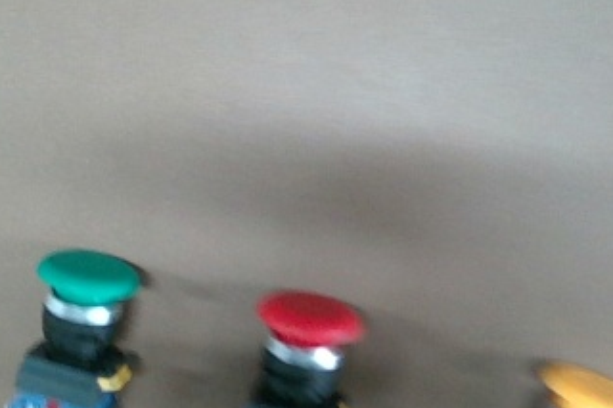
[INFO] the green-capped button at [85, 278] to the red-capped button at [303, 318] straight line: 3.3 inches.
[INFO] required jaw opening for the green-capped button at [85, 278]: 1.5 inches.
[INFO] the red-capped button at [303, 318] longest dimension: 1.5 inches.
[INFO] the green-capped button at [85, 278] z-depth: 10.9 inches.
